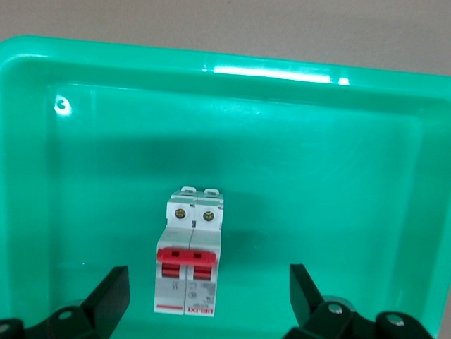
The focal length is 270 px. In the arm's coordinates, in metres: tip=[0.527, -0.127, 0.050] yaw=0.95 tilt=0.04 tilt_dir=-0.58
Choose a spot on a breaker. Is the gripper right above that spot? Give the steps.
Breaker: pixel (187, 263)
Going straight down, the gripper lands at: (209, 270)
Gap right in the image: about -0.011 m
Gap up in the image: about 0.013 m
Image right, in the arm's axes = (cos(yaw), sin(yaw)) = (cos(0.95), sin(0.95)) = (0.582, 0.813)
Image up, in the arm's axes = (-sin(yaw), cos(yaw)) = (-0.813, 0.582)
Move = gap right * image right + gap up * image up = -0.011 * (0.582, 0.813) + 0.013 * (-0.813, 0.582) = (-0.017, -0.001) m
Target = tip + move = (0.527, -0.127) + (-0.017, -0.001) = (0.510, -0.128) m
Distance to move = sqrt((-0.017)^2 + (-0.001)^2) = 0.017 m
Lined up (within 0.02 m)? 0.017 < 0.02, so yes
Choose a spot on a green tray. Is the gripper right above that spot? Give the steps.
Green tray: pixel (211, 56)
Going straight down, the gripper lands at: (209, 270)
Gap right in the image: about 0.002 m
Gap up in the image: about 0.127 m
Image right, in the arm's axes = (cos(yaw), sin(yaw)) = (cos(0.95), sin(0.95)) = (0.582, 0.813)
Image up, in the arm's axes = (-sin(yaw), cos(yaw)) = (-0.813, 0.582)
Move = gap right * image right + gap up * image up = 0.002 * (0.582, 0.813) + 0.127 * (-0.813, 0.582) = (-0.102, 0.076) m
Target = tip + move = (0.527, -0.127) + (-0.102, 0.076) = (0.425, -0.051) m
Distance to move = sqrt((-0.102)^2 + 0.076^2) = 0.127 m
Lined up (within 0.02 m)? 0.127 >= 0.02, so no
